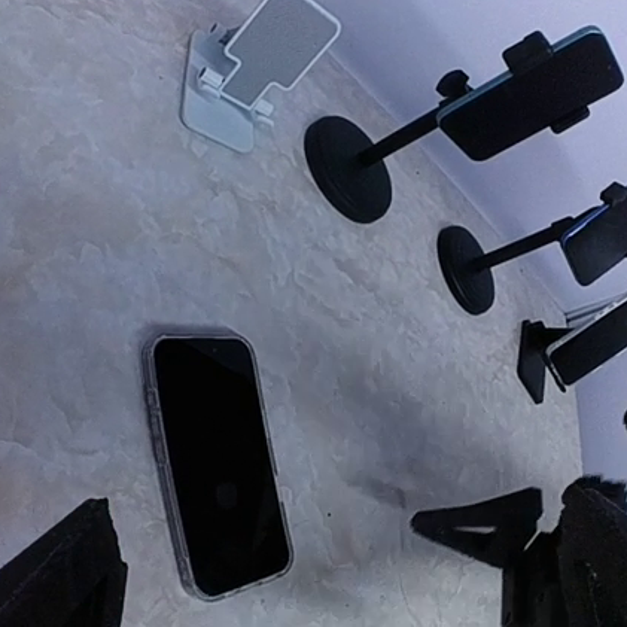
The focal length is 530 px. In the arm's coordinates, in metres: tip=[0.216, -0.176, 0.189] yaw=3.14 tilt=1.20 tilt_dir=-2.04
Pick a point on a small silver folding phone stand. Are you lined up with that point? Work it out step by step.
Small silver folding phone stand: at (234, 64)
Spot straight below the gripper: (41, 518)
Offset right in the image ~ 0.048 m
Offset up in the image ~ 0.305 m
Image right, in the arm's axes = (cos(yaw), sin(yaw)) = (cos(3.14), sin(3.14)) = (-1.000, 0.002)
Image up, in the arm's axes = (-sin(yaw), cos(yaw)) = (-0.002, -1.000)
Move = offset right * image right + offset up * image up = 0.048 * (-1.000, 0.002) + 0.305 * (-0.002, -1.000) = (-0.049, -0.305) m
New position = tip + move = (0.216, -0.176) + (-0.049, -0.305) = (0.167, -0.481) m
Distance to move = sqrt((-0.049)**2 + (-0.305)**2) = 0.309 m
Lined up (within 0.02 m)? 0.309 >= 0.02, so no
